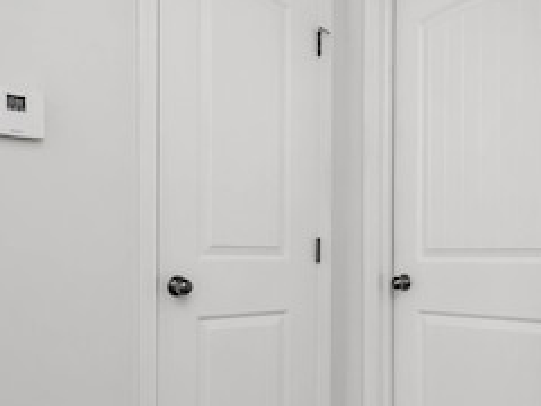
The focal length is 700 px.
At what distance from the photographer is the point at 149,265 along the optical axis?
2.19 meters

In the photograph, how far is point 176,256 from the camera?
2278 millimetres

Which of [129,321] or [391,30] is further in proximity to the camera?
[391,30]

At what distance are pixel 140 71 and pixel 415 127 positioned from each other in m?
0.95

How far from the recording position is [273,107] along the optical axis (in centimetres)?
254

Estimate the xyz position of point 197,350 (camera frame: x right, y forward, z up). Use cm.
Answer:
(-21, 230, -47)

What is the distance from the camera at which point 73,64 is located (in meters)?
2.11

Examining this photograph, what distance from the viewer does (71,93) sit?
6.90 ft

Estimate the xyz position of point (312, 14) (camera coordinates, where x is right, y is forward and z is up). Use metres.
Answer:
(0.17, 2.67, 0.69)

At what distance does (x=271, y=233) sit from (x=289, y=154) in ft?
0.96

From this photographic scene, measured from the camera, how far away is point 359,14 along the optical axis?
2691 millimetres

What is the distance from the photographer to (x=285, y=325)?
252 centimetres

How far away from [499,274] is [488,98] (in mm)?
600

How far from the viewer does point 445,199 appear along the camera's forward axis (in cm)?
243

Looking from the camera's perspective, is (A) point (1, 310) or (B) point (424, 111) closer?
(A) point (1, 310)

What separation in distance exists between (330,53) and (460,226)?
83cm

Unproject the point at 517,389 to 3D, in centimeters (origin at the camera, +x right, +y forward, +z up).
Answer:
(81, 217, -61)

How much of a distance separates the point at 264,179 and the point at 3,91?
833mm

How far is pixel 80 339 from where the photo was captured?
206 cm

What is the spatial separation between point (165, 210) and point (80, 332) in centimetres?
43
